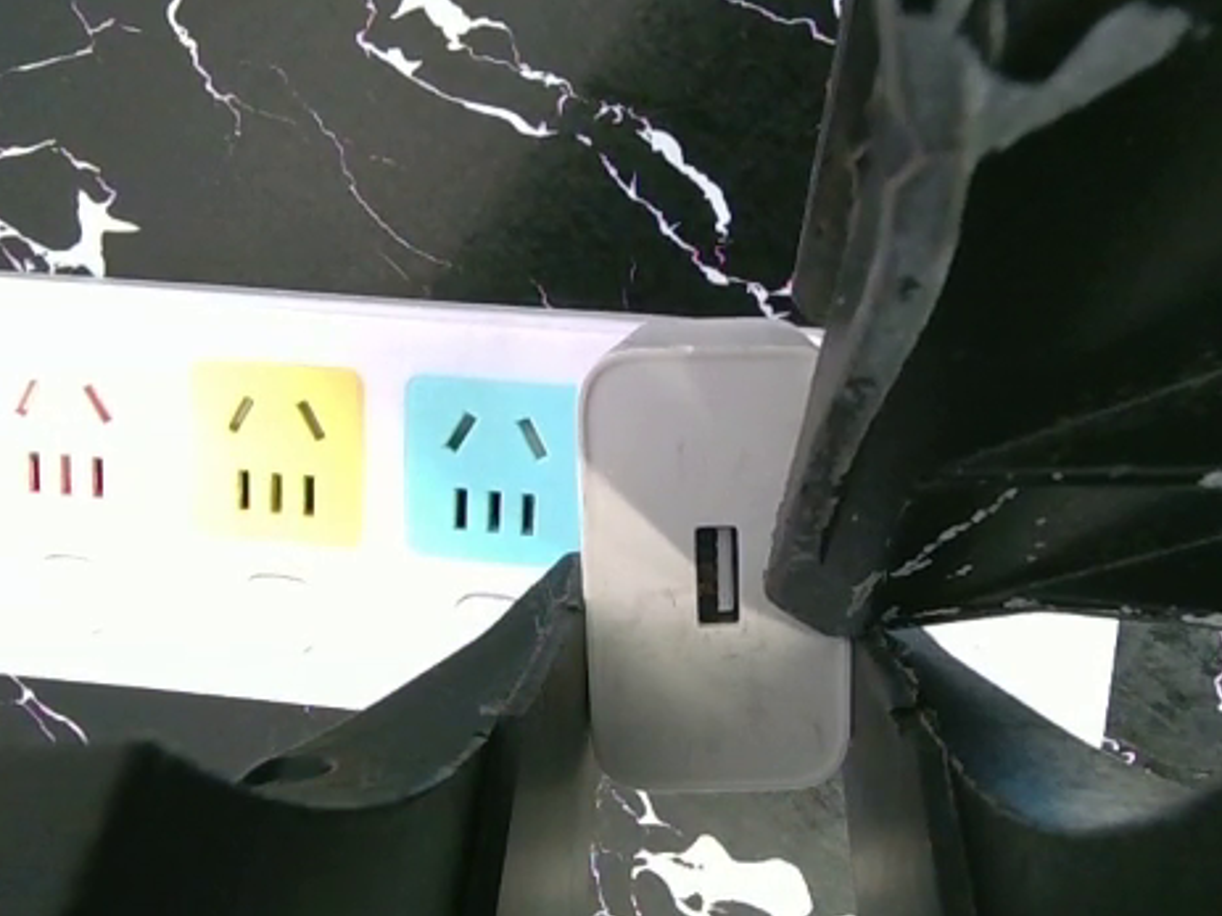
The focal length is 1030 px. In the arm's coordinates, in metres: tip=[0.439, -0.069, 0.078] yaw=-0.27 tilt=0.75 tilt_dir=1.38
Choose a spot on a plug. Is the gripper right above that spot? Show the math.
Plug: pixel (716, 690)
Where the gripper would land: (727, 594)
Error right in the picture ≈ 0.000 m
Error up in the picture ≈ -0.005 m
Picture right, in the arm's axes = (cos(yaw), sin(yaw)) = (cos(-0.27), sin(-0.27)) = (0.964, -0.267)
Picture up, in the arm's axes = (-sin(yaw), cos(yaw)) = (0.267, 0.964)
Move = error right * picture right + error up * picture up = 0.000 * (0.964, -0.267) + (-0.005) * (0.267, 0.964) = (-0.001, -0.005) m
Target = tip + move = (0.439, -0.069) + (-0.001, -0.005) = (0.438, -0.074) m
Length of the move = sqrt((-0.001)^2 + (-0.005)^2) = 0.005 m
Lined up (within 0.02 m)? 0.005 < 0.02, so yes
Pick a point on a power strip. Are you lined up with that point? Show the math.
Power strip: pixel (228, 492)
Where the gripper would land: (727, 594)
Error right in the picture ≈ -0.097 m
Error up in the picture ≈ 0.006 m
Picture right, in the arm's axes = (cos(yaw), sin(yaw)) = (cos(-0.27), sin(-0.27)) = (0.964, -0.267)
Picture up, in the arm's axes = (-sin(yaw), cos(yaw)) = (0.267, 0.964)
Move = error right * picture right + error up * picture up = -0.097 * (0.964, -0.267) + 0.006 * (0.267, 0.964) = (-0.092, 0.032) m
Target = tip + move = (0.439, -0.069) + (-0.092, 0.032) = (0.347, -0.037) m
Length of the move = sqrt((-0.092)^2 + 0.032^2) = 0.097 m
Lined up (within 0.02 m)? 0.097 >= 0.02, so no
